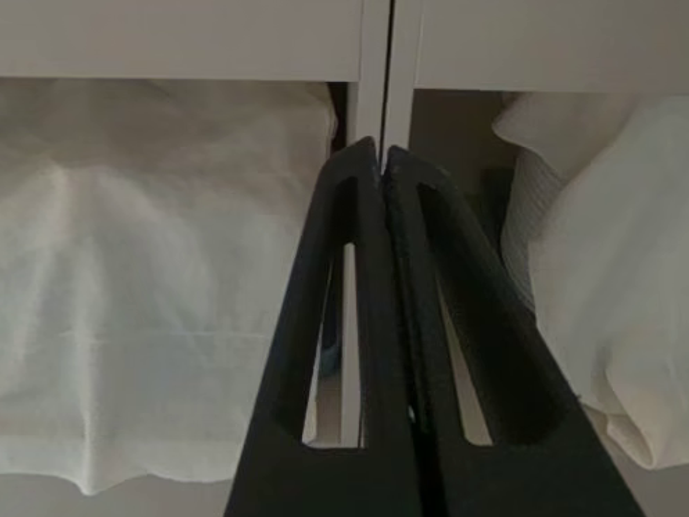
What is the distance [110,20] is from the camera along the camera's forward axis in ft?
1.607

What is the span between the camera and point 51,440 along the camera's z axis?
78.8 cm

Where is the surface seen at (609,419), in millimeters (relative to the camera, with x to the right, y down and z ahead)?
(232, 140, 812)

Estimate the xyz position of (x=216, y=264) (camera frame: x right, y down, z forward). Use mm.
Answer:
(-108, 4, 764)

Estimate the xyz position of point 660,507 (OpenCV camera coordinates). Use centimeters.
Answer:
(29.6, 23.3, 87.2)

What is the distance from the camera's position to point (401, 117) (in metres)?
0.543

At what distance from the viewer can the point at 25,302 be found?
0.757m

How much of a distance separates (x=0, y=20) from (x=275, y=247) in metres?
0.330

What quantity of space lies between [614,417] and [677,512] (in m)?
0.137

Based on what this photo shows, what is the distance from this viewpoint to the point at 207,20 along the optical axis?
1.613 ft

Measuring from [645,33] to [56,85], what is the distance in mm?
520

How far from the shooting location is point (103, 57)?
509mm

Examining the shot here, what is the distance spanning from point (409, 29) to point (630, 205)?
0.962ft

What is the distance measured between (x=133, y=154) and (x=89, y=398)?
21.3 cm

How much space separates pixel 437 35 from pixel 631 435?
17.99 inches

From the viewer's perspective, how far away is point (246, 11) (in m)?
0.488

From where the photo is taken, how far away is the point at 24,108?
2.587 ft

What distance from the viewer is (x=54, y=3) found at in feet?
1.579
